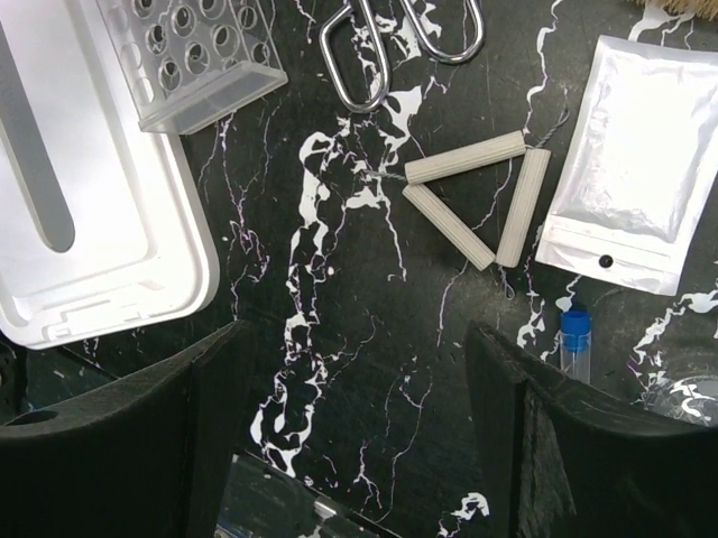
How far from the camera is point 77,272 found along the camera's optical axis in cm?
33.5

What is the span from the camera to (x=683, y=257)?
0.198 metres

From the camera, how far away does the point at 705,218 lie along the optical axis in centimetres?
19.5

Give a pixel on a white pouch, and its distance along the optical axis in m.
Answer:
[651, 157], 0.195 m

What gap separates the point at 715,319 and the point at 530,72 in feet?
0.442

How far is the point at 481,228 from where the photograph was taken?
9.22 inches

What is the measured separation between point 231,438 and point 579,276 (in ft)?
0.553

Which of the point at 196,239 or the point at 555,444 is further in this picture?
the point at 196,239

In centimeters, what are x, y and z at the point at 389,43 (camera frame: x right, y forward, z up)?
(1.5, 23.3, 10.8)

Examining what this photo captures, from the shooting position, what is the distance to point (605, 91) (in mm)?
196

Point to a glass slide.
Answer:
(277,506)

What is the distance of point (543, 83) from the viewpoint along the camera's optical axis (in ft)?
0.687

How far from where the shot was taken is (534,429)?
0.083 meters

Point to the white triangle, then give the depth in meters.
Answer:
[472, 206], 0.233 meters

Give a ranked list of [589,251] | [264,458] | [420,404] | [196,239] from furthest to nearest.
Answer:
1. [264,458]
2. [196,239]
3. [420,404]
4. [589,251]

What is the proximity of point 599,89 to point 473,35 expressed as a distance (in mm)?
60

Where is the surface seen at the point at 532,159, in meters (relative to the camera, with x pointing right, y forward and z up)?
(0.076, 0.209, 0.048)

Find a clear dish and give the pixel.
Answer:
[703,397]

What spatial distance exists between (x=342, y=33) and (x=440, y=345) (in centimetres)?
16.6

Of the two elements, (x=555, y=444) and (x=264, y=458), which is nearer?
(x=555, y=444)

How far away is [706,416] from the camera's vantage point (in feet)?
0.558
